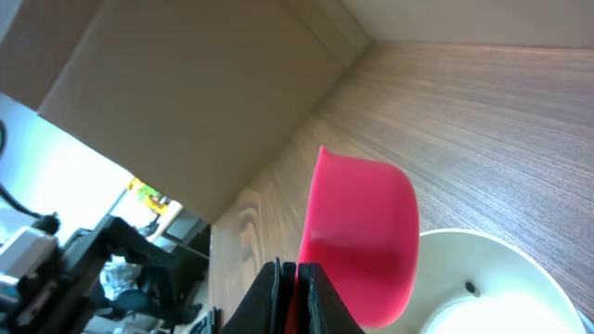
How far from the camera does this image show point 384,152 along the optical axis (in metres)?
0.538

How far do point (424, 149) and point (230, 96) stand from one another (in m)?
0.577

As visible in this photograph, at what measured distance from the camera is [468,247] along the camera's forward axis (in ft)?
0.793

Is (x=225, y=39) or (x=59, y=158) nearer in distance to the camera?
(x=225, y=39)

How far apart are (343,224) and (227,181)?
35.13 inches

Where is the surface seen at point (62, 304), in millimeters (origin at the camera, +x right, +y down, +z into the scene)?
(-208, 125, 268)

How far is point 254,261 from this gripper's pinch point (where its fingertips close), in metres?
0.609

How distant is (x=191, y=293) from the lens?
2586 millimetres

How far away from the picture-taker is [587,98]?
0.326 meters

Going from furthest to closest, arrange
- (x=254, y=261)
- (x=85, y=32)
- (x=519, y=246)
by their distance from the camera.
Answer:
(x=85, y=32) > (x=254, y=261) > (x=519, y=246)

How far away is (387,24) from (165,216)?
6.692 ft

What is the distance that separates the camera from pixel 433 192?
41.0cm

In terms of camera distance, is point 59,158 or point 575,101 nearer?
point 575,101

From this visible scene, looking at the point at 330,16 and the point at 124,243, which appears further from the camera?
the point at 330,16

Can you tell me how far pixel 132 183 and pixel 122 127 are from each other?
6.224ft

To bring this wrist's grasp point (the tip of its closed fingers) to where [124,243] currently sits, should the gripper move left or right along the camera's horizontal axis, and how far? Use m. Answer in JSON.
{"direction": "left", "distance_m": 0.169}

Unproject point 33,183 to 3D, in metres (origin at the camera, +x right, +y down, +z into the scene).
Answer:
(-2.077, 0.134, 2.379)

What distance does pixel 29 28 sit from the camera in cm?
71.5

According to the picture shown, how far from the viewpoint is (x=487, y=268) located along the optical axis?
0.242m

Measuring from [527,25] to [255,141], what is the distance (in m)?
0.693

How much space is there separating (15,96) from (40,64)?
0.111 m

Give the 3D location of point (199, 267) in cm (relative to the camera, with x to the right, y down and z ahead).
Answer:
(-81.4, 86.9, 257.7)

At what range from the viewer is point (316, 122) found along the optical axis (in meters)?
0.849

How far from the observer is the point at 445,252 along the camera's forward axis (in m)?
0.261

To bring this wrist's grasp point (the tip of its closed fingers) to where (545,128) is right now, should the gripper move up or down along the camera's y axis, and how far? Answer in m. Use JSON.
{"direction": "up", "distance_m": 0.079}

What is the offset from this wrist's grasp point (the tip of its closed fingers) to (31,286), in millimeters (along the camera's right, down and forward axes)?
(-220, 66, 155)

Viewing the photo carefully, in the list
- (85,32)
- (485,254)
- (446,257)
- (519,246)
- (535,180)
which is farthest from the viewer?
(85,32)
